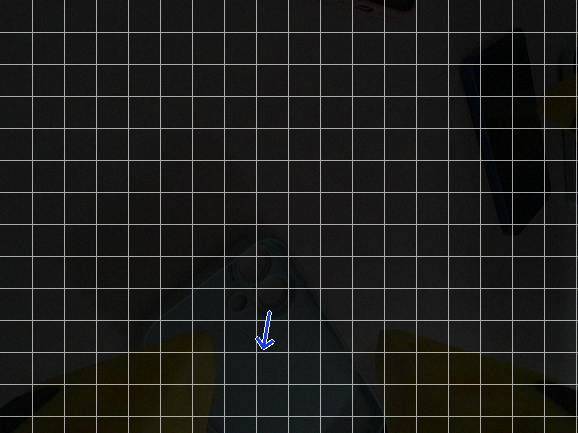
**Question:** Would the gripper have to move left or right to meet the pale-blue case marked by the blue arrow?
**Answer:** left

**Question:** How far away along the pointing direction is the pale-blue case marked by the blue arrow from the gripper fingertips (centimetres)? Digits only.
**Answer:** 5.9

